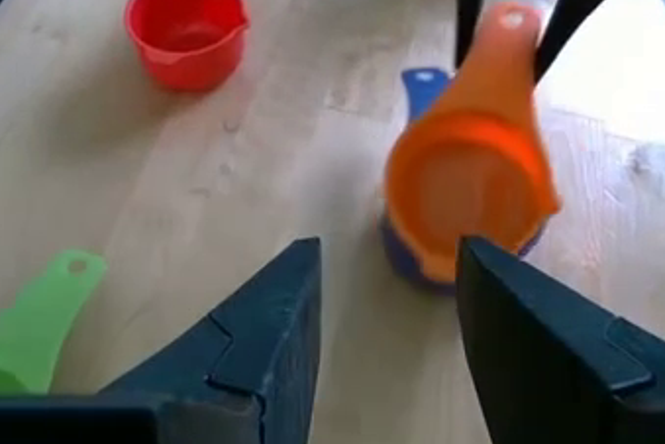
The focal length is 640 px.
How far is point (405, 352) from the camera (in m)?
0.335
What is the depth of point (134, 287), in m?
0.349
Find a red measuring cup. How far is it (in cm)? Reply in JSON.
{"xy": [187, 10], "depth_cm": 42.9}
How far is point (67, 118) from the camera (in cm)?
41.0
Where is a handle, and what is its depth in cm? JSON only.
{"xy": [4, 366], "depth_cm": 29.3}
